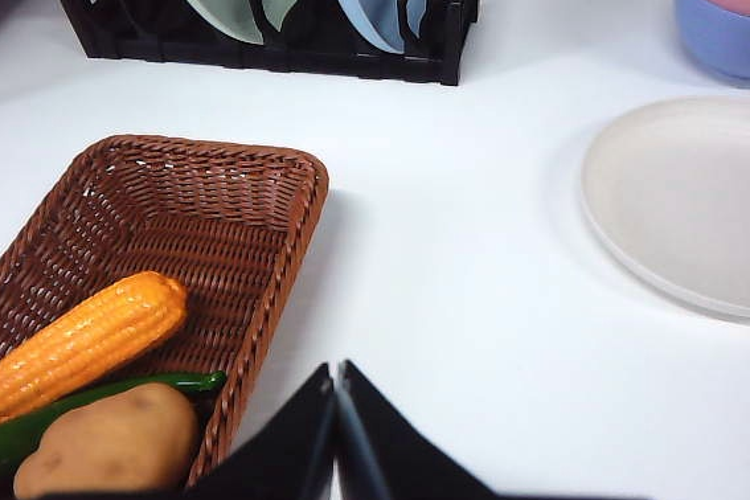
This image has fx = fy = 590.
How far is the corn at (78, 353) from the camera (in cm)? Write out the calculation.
True size ≈ 4.3 cm
Edges: (57, 319), (94, 380)
Size in pixels = √((94 − 57)² + (380 − 319)²) = 71 px
Distance from the camera = focal length × true size ÷ size in pixels = 590 × 4.3 ÷ 71 = 35.7 cm
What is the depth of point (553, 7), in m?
0.612
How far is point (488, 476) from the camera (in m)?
0.331
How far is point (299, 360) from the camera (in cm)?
39.0
